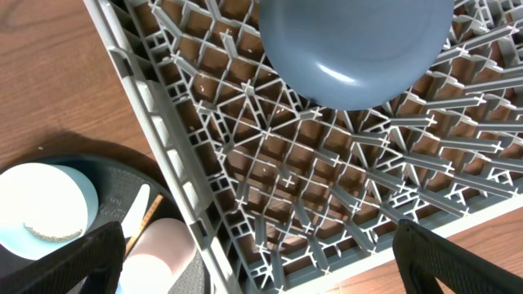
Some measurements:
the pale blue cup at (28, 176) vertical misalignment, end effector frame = down 0.103 m
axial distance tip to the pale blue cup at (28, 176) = 0.212 m
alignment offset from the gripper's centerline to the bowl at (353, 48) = right 0.086 m; up 0.051 m
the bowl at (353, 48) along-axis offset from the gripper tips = 0.188 m
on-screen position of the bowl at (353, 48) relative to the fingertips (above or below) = above
